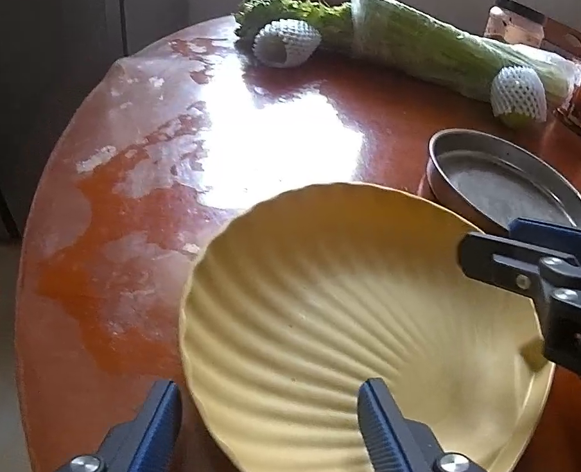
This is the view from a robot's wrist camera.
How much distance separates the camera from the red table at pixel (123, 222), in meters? 0.192 m or so.
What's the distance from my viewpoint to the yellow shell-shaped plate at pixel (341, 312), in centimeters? Close to 15.6 cm.
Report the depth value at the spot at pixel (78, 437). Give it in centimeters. The spot at pixel (78, 437) sits about 11.0 cm away.
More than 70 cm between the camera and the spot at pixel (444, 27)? no
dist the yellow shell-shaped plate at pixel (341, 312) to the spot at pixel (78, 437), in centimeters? 11.2 cm or so.
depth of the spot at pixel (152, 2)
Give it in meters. Somewhere near 0.870 m.
